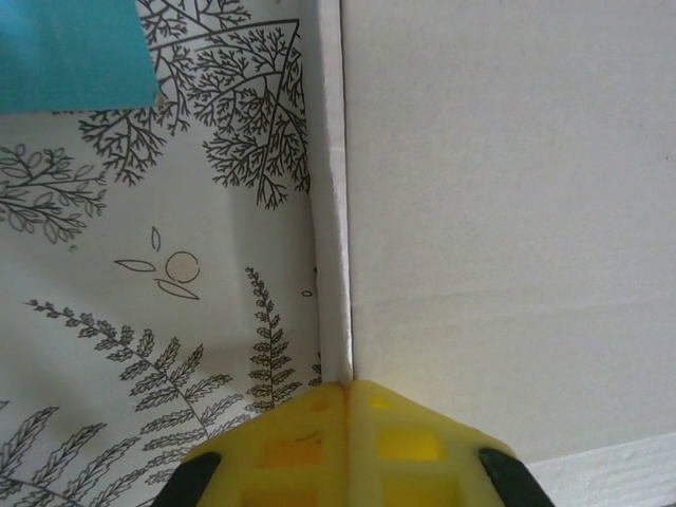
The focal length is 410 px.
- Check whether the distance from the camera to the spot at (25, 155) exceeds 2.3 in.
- Yes.
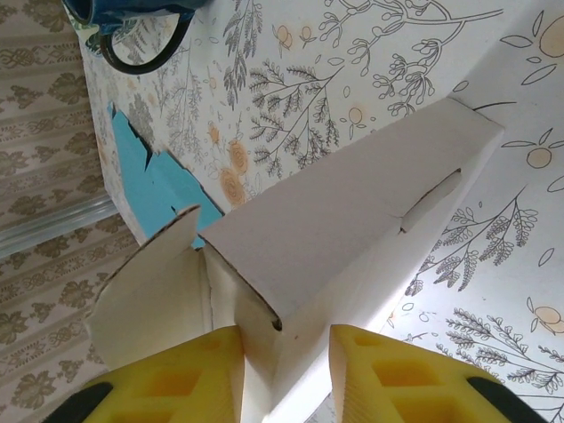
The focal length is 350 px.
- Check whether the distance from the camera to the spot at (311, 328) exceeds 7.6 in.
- No.
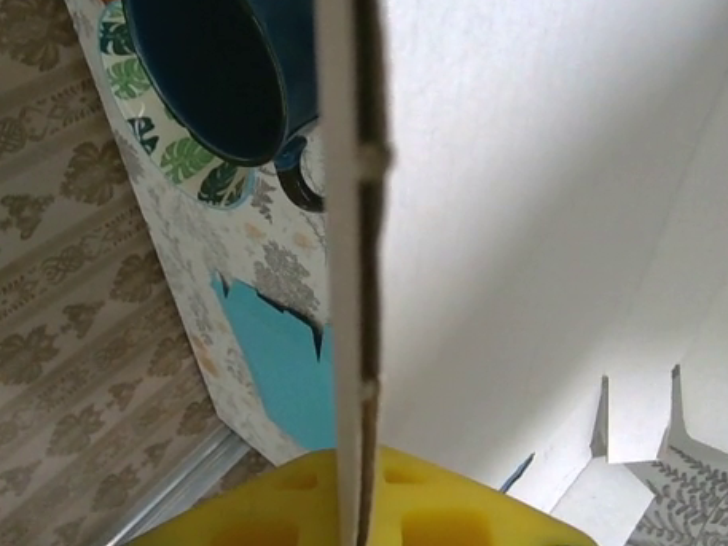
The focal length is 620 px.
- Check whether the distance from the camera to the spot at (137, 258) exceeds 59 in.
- No.
